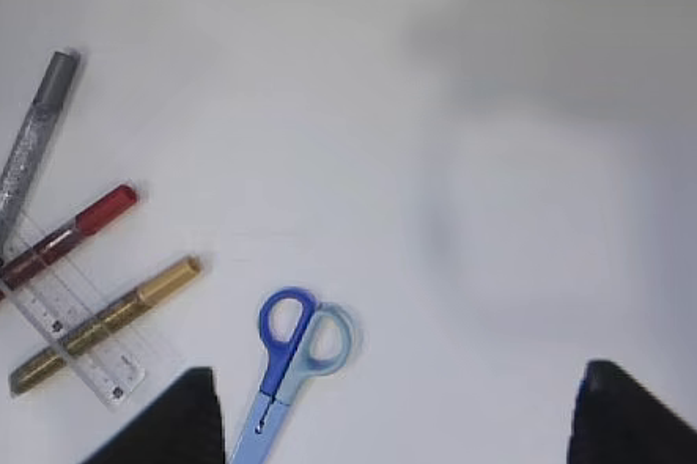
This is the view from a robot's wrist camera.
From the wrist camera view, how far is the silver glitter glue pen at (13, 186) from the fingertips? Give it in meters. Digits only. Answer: 0.386
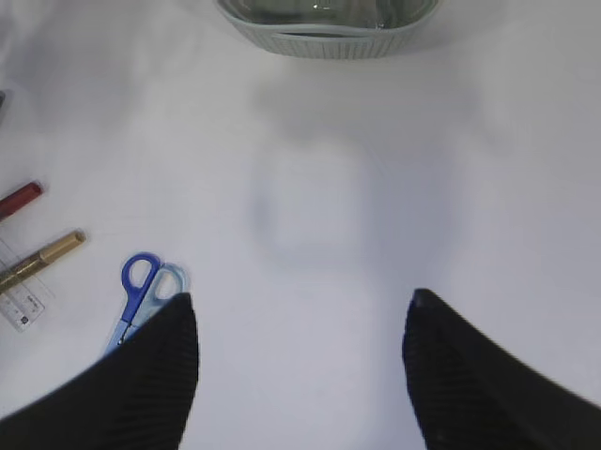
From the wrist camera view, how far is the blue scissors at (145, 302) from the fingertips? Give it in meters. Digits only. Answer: 0.285
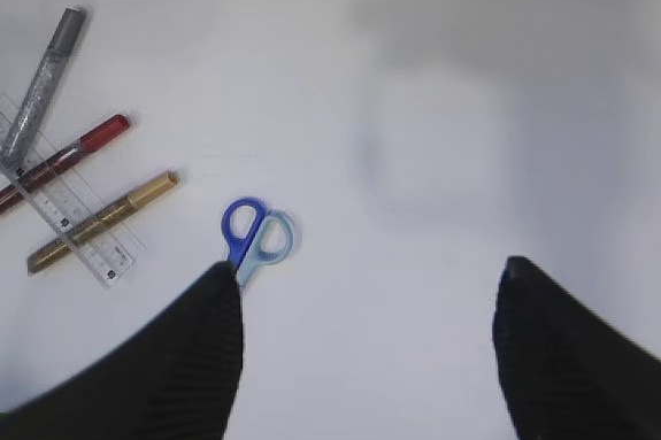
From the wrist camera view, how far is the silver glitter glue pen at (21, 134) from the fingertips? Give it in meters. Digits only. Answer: 0.387
